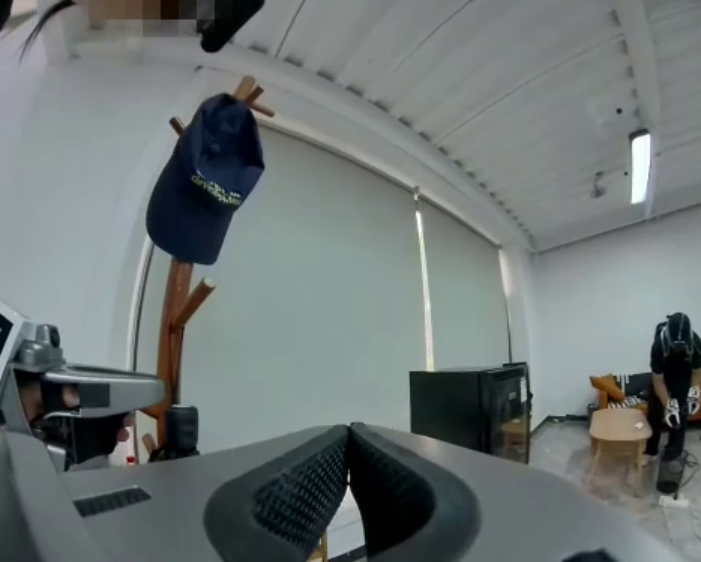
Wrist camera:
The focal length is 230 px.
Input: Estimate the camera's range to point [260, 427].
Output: ~92 cm.
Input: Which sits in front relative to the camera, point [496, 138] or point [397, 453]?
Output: Point [397, 453].
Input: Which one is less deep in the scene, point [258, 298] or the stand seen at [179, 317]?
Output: The stand seen at [179, 317].
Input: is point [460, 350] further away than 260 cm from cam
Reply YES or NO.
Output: NO.
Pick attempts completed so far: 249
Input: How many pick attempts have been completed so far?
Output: So far, 249 pick attempts have been completed.
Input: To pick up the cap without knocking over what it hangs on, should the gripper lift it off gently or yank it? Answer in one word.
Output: Gently
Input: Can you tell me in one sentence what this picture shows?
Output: A room with white walls and large pale window blinds, where a dark blue cap hangs on a wooden rack, a black cabinet stands near the blinds, and a person in black is by a small wooden table at the right.
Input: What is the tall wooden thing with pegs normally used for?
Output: It is used for hanging up hats, coats and similar items.
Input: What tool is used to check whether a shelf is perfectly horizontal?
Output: A spirit level
